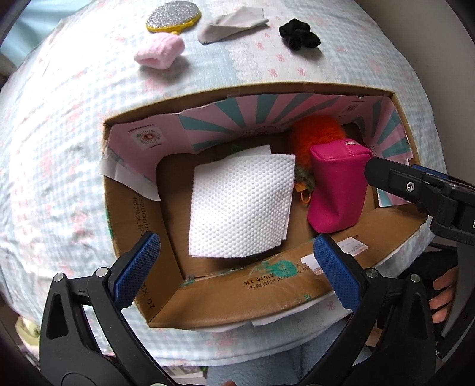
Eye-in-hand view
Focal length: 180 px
Comparing the cardboard box and the black scrunchie, the more distant object is the black scrunchie.
For the white dimpled cloth @ [241, 197], the width is 98 millimetres.
The white dimpled cloth @ [241, 197] sits 163 millimetres from the camera.
The pink fuzzy roll @ [160, 48] lies at roughly 174 millimetres from the camera.
